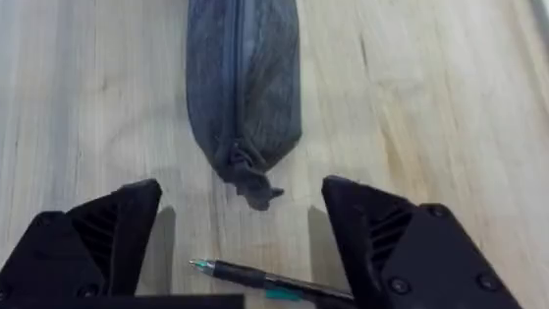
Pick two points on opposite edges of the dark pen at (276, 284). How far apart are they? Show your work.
True size ≈ 1.6 cm
Endpoints: (273, 299), (279, 276)
Size in the image = √((279 − 273)² + (299 − 276)²) = 24 px
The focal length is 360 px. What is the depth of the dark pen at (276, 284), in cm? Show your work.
Depth = focal length × true size ÷ size in the image = 360 × 1.6 ÷ 24 = 24.0 cm
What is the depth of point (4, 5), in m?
0.295
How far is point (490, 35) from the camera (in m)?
0.309
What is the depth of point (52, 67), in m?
0.281
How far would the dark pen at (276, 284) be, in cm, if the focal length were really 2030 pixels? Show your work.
Depth = focal length × true size ÷ size in the image = 2030 × 1.6 ÷ 24 = 135.3 cm
